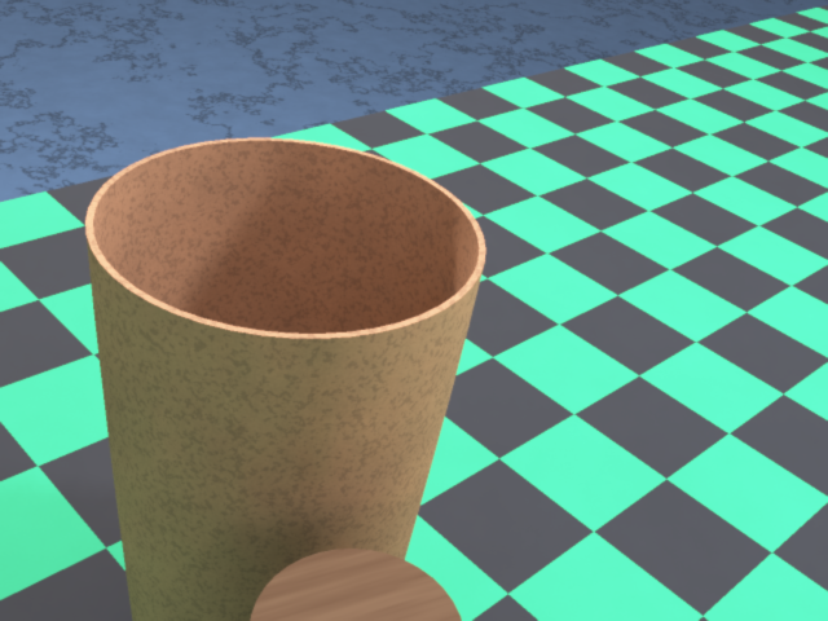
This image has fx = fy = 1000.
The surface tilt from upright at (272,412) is 3°.
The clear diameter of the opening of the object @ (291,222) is 3.4 in.
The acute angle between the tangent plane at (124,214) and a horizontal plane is 88°.
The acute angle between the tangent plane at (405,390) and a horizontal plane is 87°.
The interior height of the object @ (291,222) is 4.9 in.
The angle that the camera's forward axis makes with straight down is 57°.
